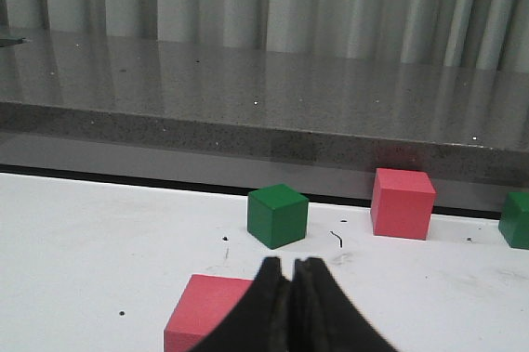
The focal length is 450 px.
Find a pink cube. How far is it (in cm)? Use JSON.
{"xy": [403, 195], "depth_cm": 49.7}
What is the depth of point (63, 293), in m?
0.390
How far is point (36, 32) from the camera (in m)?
1.084
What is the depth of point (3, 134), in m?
0.586
